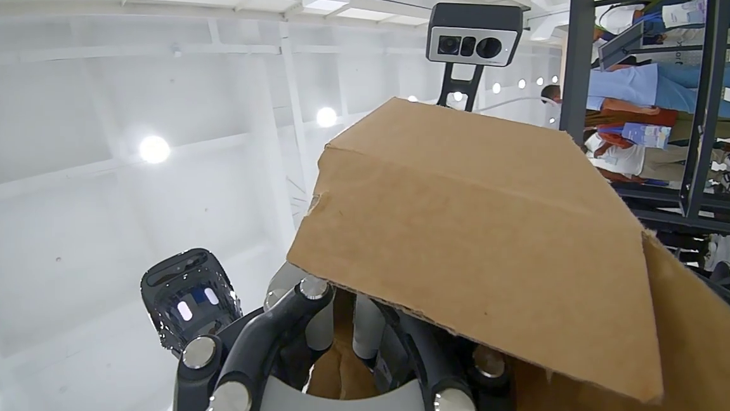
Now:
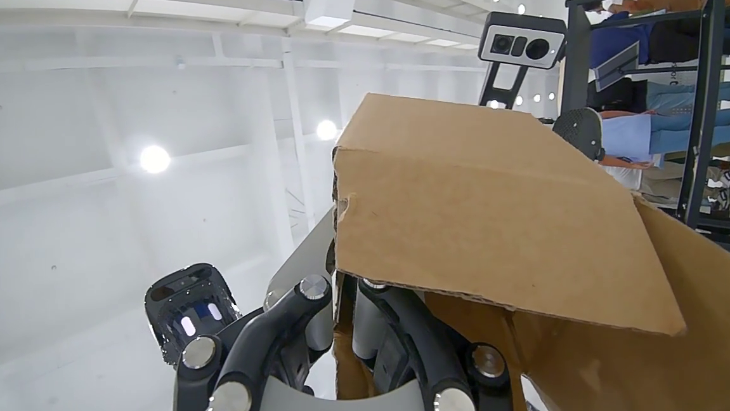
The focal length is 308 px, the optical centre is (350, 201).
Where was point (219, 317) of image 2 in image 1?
[216, 302]
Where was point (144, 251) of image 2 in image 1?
[147, 241]
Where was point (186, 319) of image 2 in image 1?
[182, 304]
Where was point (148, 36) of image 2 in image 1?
[143, 24]
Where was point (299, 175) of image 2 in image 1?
[300, 163]
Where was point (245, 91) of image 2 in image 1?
[243, 79]
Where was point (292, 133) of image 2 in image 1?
[291, 120]
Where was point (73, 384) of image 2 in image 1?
[81, 373]
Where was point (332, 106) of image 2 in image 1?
[331, 92]
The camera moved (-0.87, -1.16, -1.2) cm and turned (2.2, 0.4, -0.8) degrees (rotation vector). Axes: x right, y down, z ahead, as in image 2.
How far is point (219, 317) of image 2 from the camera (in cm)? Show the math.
Match in image 1: (216, 302)
Lens distortion: small
Without the rotation = (216, 302) rotated by (-2.2, -0.4, 0.8) degrees = (210, 314)
Shift in x = 210 - 219 = -9 px, too small to triangulate
Depth by eye ≈ 56.4 cm
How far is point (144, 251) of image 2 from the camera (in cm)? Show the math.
Match in image 1: (147, 241)
Lens distortion: small
Without the rotation = (147, 241) rotated by (-2.2, -0.4, 0.8) degrees = (142, 250)
Shift in x = 142 - 144 = -2 px, too small to triangulate
Depth by eye ≈ 331.1 cm
